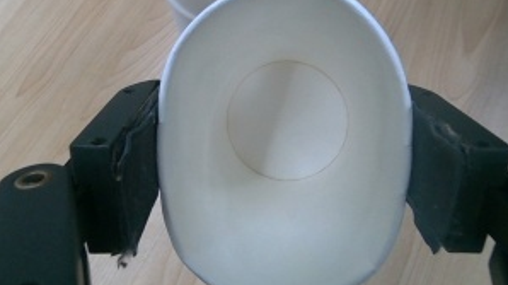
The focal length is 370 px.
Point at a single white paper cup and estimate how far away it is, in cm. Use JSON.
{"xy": [283, 139], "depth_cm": 11.8}
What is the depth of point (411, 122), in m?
0.091
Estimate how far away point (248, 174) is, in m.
0.117
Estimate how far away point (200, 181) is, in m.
0.102
